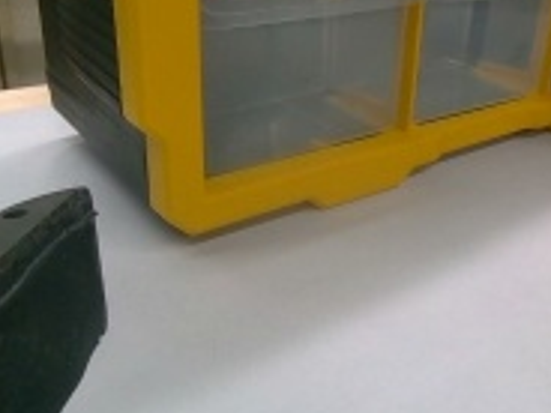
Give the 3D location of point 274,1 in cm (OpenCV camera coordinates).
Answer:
(0.0, -8.0, 25.1)

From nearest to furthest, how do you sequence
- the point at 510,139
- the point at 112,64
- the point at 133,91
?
1. the point at 133,91
2. the point at 112,64
3. the point at 510,139

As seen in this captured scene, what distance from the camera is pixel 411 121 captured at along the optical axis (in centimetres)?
33.0

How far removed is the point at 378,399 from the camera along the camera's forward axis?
20.2 centimetres

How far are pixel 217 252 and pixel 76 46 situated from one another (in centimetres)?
11.1

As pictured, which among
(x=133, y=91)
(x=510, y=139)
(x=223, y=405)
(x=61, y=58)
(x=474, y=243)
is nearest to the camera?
(x=223, y=405)

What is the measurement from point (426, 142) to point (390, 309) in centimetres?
12.1

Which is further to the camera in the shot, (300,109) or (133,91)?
(300,109)

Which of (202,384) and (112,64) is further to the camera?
(112,64)

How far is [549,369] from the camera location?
0.700 feet

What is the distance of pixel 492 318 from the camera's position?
23.7 centimetres

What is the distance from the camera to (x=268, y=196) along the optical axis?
285 millimetres

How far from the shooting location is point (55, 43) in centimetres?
32.6

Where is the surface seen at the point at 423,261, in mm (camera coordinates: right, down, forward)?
(63, 23, 270)

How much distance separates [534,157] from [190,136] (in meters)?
0.22

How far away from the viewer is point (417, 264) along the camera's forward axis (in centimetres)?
26.9

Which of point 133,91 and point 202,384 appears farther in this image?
point 133,91

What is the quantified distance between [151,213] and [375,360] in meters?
0.13

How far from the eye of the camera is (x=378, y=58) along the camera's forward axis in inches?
12.06

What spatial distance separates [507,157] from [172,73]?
0.22 meters

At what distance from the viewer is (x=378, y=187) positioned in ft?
1.05

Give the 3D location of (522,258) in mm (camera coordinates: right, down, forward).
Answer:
(107, 23, 273)

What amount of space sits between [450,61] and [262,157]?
0.12m
